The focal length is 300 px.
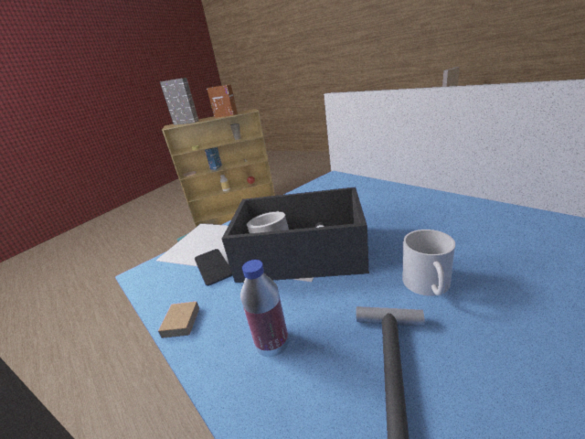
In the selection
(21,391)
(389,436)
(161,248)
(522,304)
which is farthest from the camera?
(161,248)

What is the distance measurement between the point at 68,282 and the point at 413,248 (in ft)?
8.475

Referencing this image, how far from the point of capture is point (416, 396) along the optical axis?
40.4 cm

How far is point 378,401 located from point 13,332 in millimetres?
2376

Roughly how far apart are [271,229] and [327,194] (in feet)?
0.586

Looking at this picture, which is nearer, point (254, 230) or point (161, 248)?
point (254, 230)

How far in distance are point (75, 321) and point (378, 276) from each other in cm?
201.5

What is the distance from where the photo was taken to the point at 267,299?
444 mm

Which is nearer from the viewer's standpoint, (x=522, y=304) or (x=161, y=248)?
(x=522, y=304)

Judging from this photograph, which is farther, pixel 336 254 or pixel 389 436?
pixel 336 254

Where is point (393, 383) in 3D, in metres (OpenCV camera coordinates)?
(0.136, 0.220, 0.399)

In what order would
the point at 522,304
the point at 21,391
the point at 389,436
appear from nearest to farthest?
the point at 389,436
the point at 522,304
the point at 21,391

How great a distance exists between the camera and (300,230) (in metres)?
0.605

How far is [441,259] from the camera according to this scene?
1.703ft

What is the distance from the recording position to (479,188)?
2.790 feet

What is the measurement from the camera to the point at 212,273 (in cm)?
70.8

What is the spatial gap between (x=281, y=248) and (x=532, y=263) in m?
0.505

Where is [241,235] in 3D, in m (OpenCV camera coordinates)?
(-0.106, 0.033, 0.621)

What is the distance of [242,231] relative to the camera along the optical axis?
2.415 feet

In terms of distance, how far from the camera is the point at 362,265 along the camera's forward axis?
62.8 centimetres

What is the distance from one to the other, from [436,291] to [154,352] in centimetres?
150.2

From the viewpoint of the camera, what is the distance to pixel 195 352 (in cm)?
52.5

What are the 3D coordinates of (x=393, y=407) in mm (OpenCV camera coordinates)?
(127, 236, 373)
